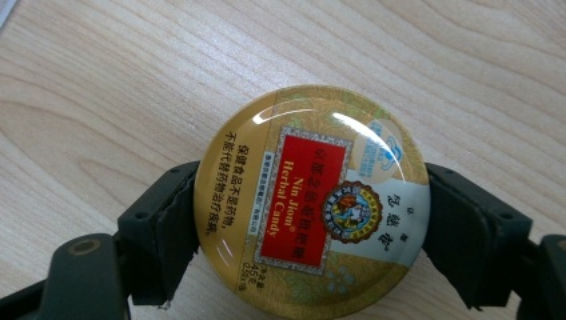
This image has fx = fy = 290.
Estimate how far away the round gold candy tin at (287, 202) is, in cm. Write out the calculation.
Real span ≈ 6.3 cm
Edge pixels: (195, 202), (429, 202)
Span in pixels = 429 - 195 = 234 px
Depth = focal length × real span / span in pixels = 290 × 6.3 / 234 = 7.8 cm
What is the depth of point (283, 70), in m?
0.107
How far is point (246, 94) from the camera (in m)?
0.107
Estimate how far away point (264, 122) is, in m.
0.074
